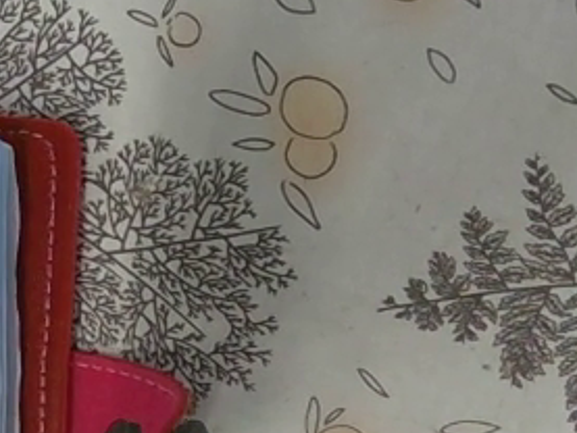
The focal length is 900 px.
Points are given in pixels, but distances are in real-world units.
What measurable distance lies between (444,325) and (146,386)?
53 mm

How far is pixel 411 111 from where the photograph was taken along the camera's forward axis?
5.83 inches

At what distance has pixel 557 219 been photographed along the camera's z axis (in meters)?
0.15

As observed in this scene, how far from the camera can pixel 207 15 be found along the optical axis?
149 mm

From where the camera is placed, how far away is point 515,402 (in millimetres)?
155

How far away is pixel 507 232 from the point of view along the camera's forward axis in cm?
15.0

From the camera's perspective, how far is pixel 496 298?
0.498 feet

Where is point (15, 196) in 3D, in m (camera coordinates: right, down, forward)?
(-0.047, -0.003, 0.151)

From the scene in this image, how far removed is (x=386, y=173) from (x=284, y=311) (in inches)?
1.14

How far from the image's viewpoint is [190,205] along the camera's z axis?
0.510 feet

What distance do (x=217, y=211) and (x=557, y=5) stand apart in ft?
0.20

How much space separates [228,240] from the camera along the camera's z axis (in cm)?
15.6

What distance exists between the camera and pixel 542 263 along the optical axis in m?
0.15

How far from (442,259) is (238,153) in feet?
0.12

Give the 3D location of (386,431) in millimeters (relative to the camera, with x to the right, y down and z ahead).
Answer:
(17, 38, 159)

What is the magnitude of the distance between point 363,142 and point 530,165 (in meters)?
0.03

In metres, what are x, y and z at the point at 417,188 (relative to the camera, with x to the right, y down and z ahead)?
(0.020, -0.004, 0.150)

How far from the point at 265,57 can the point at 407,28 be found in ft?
0.07
